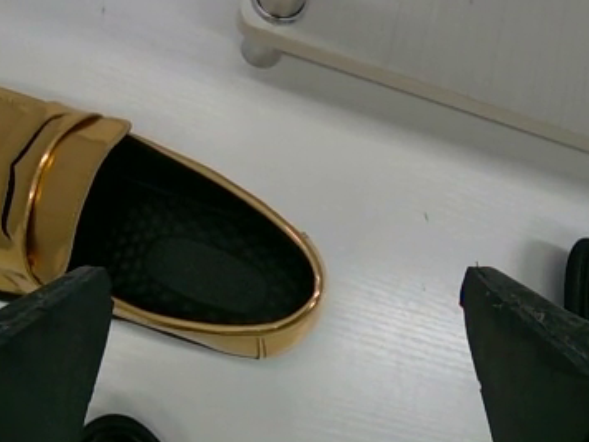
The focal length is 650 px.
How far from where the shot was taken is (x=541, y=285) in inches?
16.00

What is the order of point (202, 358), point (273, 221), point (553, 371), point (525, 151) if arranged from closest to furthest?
point (553, 371) → point (273, 221) → point (202, 358) → point (525, 151)

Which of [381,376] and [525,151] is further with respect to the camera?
[525,151]

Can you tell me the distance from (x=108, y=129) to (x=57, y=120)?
2.7cm

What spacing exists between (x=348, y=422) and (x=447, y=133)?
0.616 ft

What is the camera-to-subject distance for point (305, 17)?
1.092 feet

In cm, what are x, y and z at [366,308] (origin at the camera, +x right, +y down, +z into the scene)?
(4.3, 5.2, 38.3)

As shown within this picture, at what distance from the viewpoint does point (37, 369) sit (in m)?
0.112

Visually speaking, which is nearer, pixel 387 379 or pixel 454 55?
pixel 454 55

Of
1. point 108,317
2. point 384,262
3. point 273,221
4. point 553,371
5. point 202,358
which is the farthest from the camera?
point 384,262

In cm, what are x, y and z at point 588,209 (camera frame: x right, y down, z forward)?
(19.4, -0.8, 42.1)

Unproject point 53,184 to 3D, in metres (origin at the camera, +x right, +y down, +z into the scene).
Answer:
(-0.105, -0.016, 0.284)

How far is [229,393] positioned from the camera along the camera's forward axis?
0.361 meters

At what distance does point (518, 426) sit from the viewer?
110 millimetres

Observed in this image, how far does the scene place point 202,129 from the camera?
38.1 cm

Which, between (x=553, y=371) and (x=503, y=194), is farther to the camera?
(x=503, y=194)

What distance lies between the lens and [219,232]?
336mm

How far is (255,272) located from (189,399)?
84 millimetres

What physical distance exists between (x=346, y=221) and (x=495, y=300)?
0.873ft

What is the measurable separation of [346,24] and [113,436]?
0.237m

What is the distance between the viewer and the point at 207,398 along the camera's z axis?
0.358 metres

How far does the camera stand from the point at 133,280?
1.093ft

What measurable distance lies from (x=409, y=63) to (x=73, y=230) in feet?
0.621
